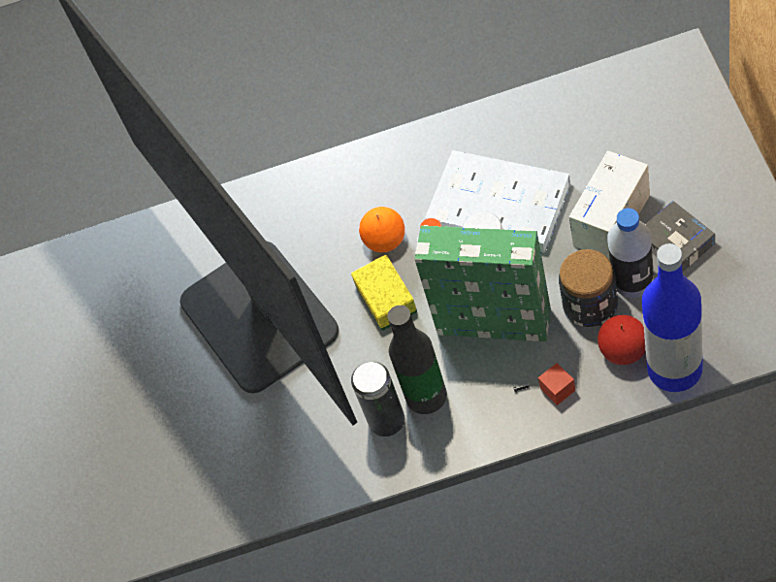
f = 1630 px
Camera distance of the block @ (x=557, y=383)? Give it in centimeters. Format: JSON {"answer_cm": 224}
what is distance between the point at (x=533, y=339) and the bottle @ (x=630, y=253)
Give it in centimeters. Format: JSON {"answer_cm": 19}
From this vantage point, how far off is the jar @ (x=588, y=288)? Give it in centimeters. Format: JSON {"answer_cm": 224}
